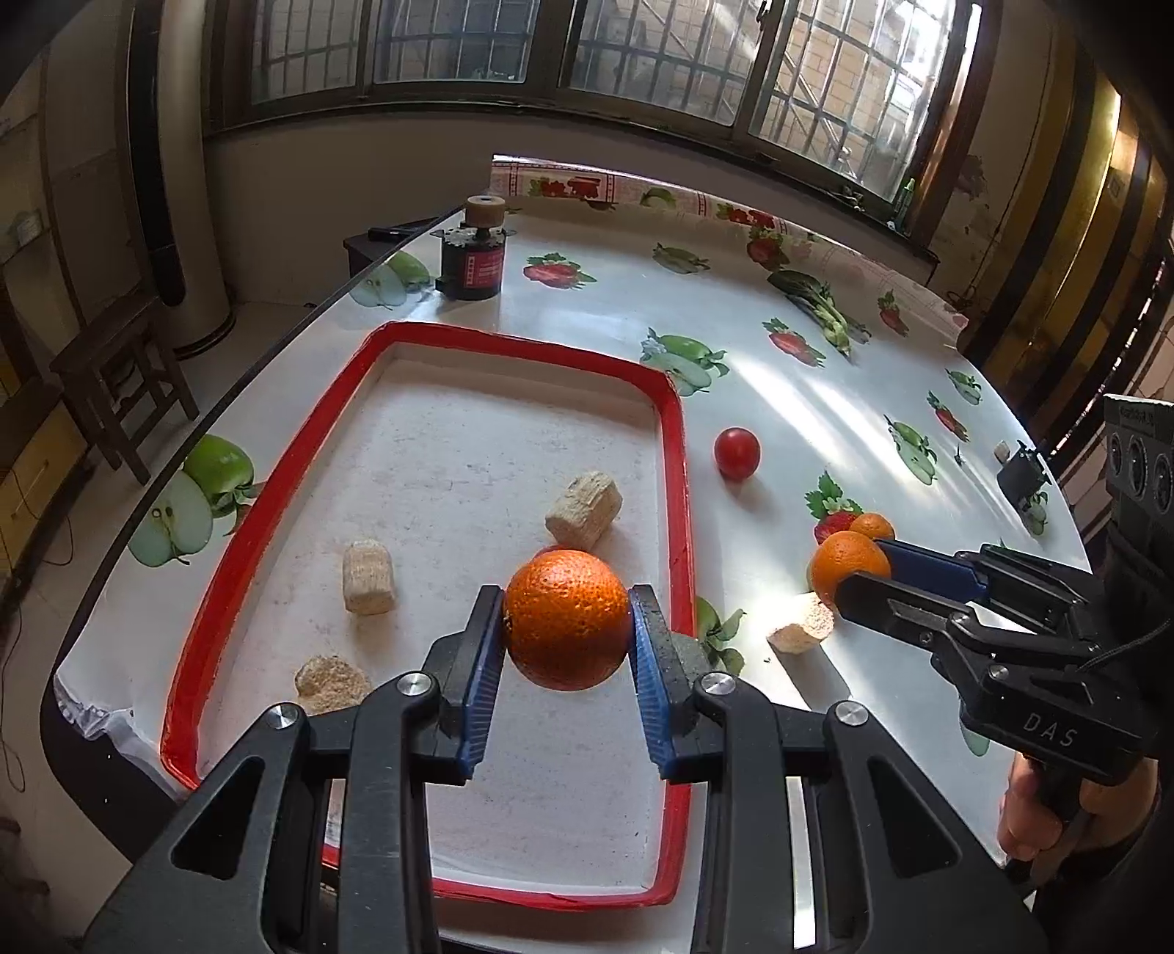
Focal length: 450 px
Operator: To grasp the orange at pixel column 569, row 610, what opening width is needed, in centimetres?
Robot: Roughly 3.1 cm.
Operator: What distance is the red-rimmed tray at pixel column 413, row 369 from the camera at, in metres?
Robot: Roughly 0.299 m.
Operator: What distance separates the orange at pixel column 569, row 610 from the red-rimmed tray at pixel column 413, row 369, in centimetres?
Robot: Roughly 24.9 cm.
